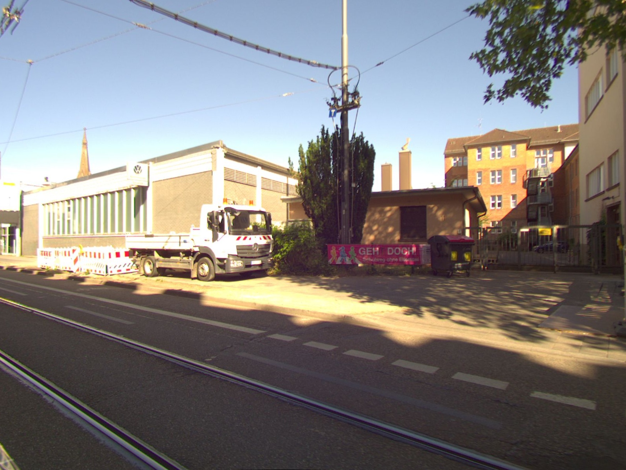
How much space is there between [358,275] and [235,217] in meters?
5.09

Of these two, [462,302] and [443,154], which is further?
[443,154]

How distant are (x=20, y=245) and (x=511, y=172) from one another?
7226 centimetres

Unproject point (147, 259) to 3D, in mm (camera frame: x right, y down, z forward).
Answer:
(-6803, 956, 15564)

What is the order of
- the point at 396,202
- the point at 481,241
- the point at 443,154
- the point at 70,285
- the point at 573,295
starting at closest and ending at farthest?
the point at 573,295 → the point at 70,285 → the point at 481,241 → the point at 396,202 → the point at 443,154

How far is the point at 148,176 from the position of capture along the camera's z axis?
21.2m

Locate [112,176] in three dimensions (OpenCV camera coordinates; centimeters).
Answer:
(-1286, -365, 2416)

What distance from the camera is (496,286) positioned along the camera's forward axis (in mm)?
12236

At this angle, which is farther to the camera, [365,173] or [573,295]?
[365,173]

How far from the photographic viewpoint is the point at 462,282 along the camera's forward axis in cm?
1311

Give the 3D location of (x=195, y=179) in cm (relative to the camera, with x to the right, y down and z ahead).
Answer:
(-584, -264, 1895)

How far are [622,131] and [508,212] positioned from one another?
58.2m

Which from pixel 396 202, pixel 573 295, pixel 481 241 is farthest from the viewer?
pixel 396 202

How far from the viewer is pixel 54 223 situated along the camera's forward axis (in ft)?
98.5

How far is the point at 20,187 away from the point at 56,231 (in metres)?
8.46

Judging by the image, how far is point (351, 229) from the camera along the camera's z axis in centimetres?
1466

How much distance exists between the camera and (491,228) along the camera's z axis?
16.7 meters

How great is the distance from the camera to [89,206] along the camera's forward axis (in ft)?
86.9

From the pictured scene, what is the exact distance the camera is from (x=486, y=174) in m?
70.6

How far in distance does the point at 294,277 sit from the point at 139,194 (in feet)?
41.4

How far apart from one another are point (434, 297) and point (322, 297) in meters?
2.81

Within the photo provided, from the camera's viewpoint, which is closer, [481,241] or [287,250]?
[287,250]

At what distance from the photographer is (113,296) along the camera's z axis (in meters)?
10.8
